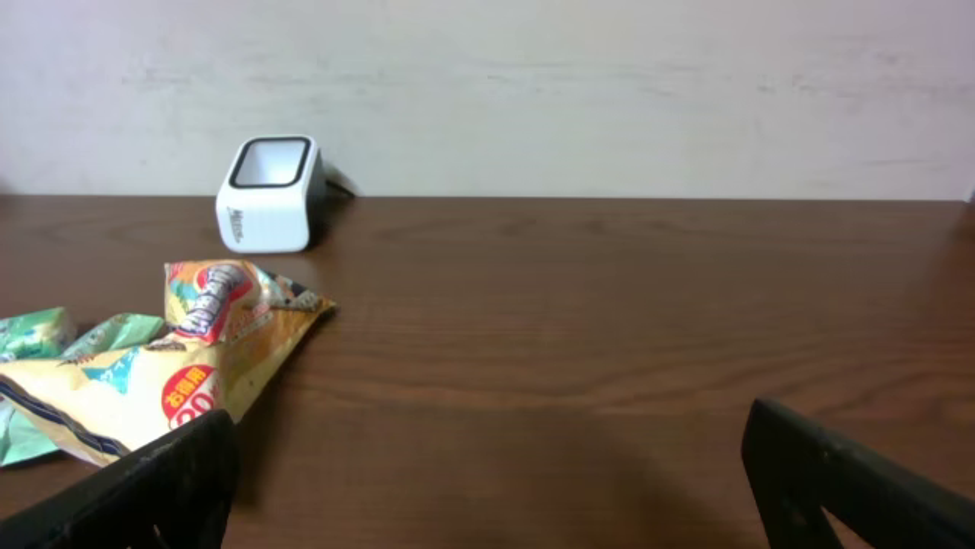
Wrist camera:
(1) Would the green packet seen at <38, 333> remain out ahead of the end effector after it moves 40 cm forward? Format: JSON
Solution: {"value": false}
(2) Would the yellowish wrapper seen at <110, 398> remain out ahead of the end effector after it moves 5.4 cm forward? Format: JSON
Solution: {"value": true}
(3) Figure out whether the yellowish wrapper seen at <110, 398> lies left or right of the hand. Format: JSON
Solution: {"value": "left"}
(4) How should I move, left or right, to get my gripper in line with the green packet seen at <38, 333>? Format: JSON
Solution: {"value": "left"}
